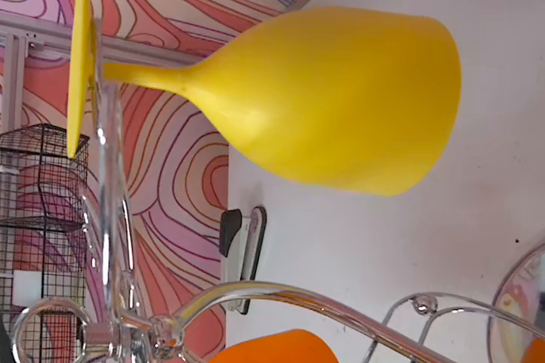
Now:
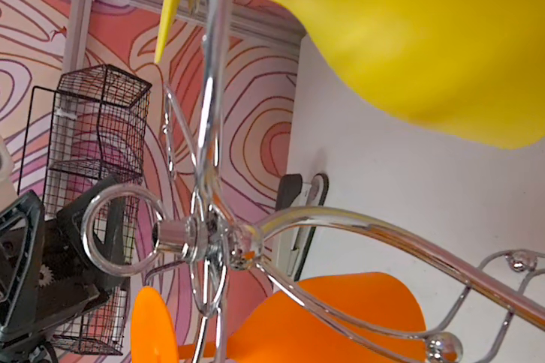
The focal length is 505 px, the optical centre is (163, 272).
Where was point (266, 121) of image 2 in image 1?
[205, 156]
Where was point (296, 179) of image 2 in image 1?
[236, 214]
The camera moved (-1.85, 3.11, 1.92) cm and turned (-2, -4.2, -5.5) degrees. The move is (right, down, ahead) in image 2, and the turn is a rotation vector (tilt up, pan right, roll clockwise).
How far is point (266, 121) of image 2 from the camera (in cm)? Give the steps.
In image 1: (205, 156)
Lens distortion: small, but non-square pixels can throw off triangulation
Estimated depth ≈ 90.6 cm
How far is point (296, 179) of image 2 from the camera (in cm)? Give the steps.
In image 1: (236, 214)
Lens distortion: small, but non-square pixels can throw off triangulation
Estimated depth ≈ 71.8 cm
